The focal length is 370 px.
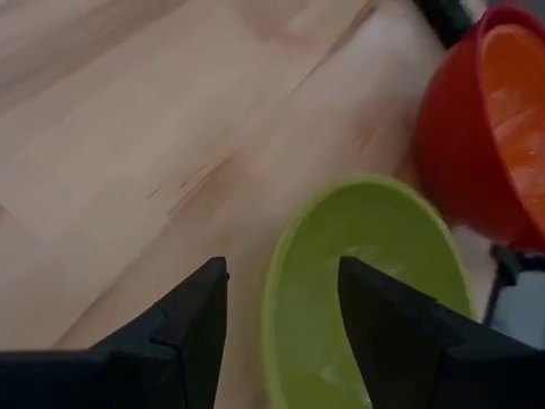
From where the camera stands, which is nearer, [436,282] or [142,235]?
[142,235]

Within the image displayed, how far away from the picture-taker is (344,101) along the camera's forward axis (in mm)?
374

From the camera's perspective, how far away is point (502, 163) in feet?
0.973

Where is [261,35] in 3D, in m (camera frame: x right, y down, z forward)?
(-0.010, -0.152, 0.332)

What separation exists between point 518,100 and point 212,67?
35.2cm

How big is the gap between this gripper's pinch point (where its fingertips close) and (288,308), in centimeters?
17.4

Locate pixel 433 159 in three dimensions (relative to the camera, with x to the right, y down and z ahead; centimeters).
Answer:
(15.4, -4.3, 35.9)

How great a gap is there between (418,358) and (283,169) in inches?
10.13

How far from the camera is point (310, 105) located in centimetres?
34.7

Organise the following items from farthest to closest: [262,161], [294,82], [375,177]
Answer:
[294,82] > [262,161] > [375,177]

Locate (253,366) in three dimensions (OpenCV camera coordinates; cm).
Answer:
(-1.4, 11.8, 26.5)

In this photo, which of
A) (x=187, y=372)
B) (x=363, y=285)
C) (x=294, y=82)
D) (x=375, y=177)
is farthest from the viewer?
(x=294, y=82)

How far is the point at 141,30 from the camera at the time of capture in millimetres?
269

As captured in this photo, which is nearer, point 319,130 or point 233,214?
point 233,214

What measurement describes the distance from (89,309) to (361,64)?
35.1cm

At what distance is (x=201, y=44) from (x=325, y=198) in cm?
16.7

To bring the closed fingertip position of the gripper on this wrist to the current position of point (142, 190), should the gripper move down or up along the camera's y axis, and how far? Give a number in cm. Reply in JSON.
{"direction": "up", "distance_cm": 3.0}

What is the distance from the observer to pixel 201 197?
0.269 m

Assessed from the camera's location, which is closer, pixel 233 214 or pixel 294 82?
pixel 233 214

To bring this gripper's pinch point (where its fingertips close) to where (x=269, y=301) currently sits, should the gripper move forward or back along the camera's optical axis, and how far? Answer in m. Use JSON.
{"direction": "forward", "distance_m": 0.088}

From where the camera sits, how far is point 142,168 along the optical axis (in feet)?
0.817

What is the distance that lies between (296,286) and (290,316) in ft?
0.073

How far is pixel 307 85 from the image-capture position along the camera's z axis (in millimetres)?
350

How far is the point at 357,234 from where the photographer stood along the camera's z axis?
285 mm

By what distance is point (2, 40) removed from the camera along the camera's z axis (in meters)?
0.217

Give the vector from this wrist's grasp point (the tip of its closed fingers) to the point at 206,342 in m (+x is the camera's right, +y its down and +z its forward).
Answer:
(-0.018, 0.008, -0.036)

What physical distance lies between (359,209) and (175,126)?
147mm
